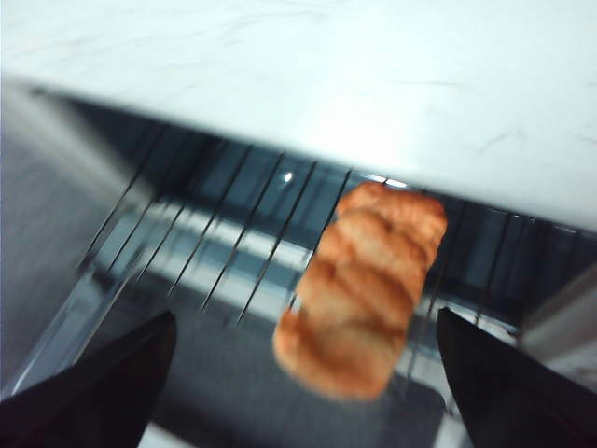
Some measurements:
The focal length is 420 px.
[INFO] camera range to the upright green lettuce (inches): Not found
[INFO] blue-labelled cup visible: No
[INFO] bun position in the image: (364, 290)
